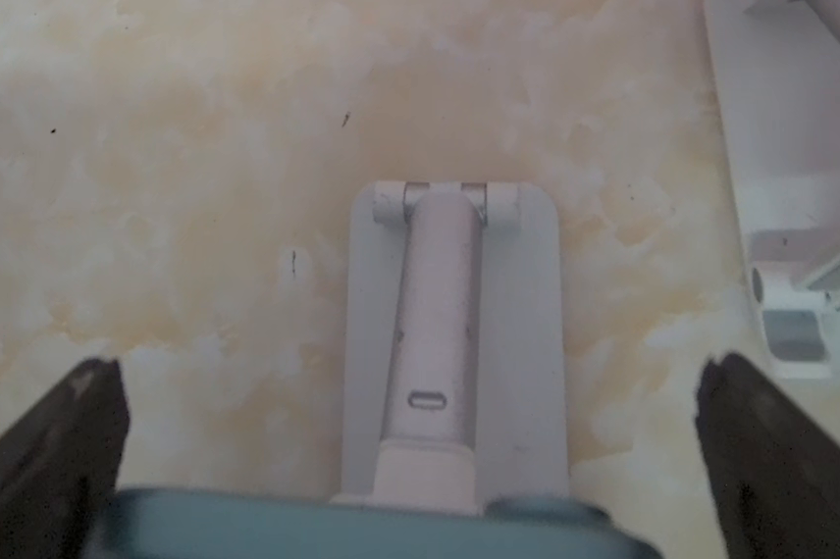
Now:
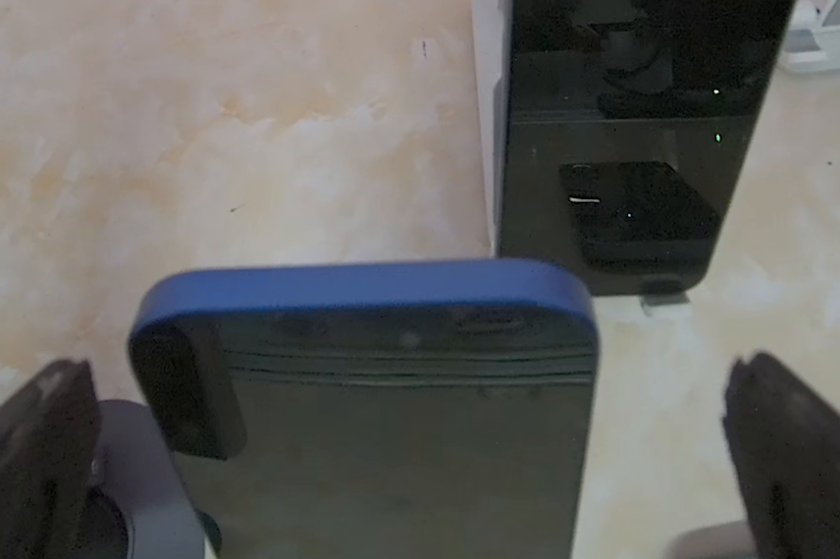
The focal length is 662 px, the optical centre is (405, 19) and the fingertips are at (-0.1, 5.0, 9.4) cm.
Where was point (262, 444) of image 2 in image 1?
out of view
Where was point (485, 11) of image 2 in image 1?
[370, 223]
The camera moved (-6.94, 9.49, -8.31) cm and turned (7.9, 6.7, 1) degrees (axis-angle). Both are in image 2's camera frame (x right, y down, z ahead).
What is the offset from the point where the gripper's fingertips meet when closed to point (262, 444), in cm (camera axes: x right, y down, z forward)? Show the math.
Match in image 1: out of view, so can't triangulate
Depth by eye ≈ 10.7 cm
Right of the camera ≈ -2.3 cm
Down from the camera ≈ 6.4 cm
Offset = (right, down, depth) - fingertips = (-2.3, 6.4, 10.7) - (-0.1, 5.0, 9.4) = (-2.2, 1.4, 1.3) cm
If I closed now, would that point be between the fingertips? no
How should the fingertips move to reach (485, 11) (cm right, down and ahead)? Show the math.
Match in image 1: (370, 223)
Lens distortion: small
Corrected for the turn = (370, 223) rotated by (-7.9, -6.7, -1) degrees = (292, 333)
Shift in y = 333 - 11 = 322 px
Pixels from centre = 333 - 19 = 314 px
Depth = (focal length · move down - pixels from centre · move ahead) / shift = (662 · 9.49 - 314 · (-8.31)) / 322 = (6282.38 - (-2609.34)) / 322 = 8891.72 / 322 = 27.6 cm
Right of the camera = (x - centre x) · depth / focal length = (485 - 405) · 27.6 / 662 = 3.3 cm
Down from the camera = (y - centre y) · depth / focal length = (11 - 19) · 27.6 / 662 = -0.3 cm
Offset = (right, down, depth) - fingertips = (3.3, -0.3, 27.6) - (-0.1, 5.0, 9.4) = (3.4, -5.3, 18.2) cm
If I closed now, would that point be between the fingertips? no
